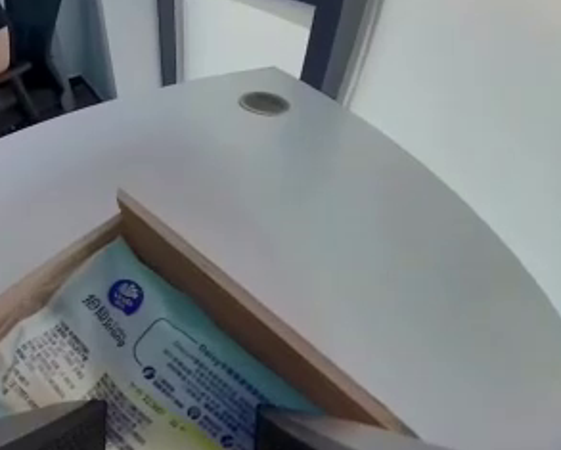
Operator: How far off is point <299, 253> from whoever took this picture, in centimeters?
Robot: I'd say 23 centimeters.
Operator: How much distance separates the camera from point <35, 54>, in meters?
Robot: Maybe 0.88 meters.
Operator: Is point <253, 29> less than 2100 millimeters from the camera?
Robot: yep
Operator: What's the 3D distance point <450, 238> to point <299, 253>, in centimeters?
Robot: approx 17 centimeters
